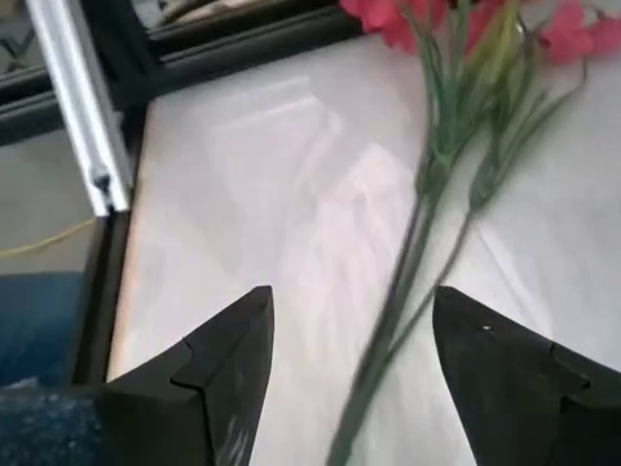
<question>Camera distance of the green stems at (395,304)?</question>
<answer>about 157 mm</answer>
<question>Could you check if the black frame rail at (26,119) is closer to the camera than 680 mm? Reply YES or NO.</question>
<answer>YES</answer>
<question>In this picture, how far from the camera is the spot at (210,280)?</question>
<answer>about 185 mm</answer>
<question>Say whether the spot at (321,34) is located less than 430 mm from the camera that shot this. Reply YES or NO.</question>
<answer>YES</answer>
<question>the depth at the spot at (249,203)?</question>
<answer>about 210 mm</answer>
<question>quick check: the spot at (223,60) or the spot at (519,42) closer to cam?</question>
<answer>the spot at (519,42)</answer>
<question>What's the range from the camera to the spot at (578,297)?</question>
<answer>about 143 mm</answer>
